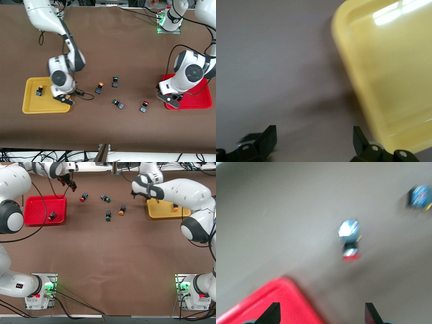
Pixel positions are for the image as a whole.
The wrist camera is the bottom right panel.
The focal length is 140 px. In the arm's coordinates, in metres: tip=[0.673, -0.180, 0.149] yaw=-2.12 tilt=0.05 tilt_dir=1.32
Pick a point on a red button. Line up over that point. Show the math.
Red button: pixel (349, 240)
Where the gripper would land: (331, 272)
Gap right in the image ≈ 0.042 m
Gap up in the image ≈ 0.070 m
Image right, in the arm's axes = (cos(yaw), sin(yaw)) = (cos(-2.12), sin(-2.12)) = (-0.522, -0.853)
Image up, in the arm's axes = (-sin(yaw), cos(yaw)) = (0.853, -0.522)
Move = gap right × image right + gap up × image up = 0.042 × (-0.522, -0.853) + 0.070 × (0.853, -0.522) = (0.038, -0.072) m
Goal = tip + move = (0.673, -0.180) + (0.038, -0.072) = (0.711, -0.252) m
Length of the move = √(0.038² + (-0.072)²) = 0.081 m
Lined up before the move (within 0.02 m)? 0.081 ≥ 0.02, so no
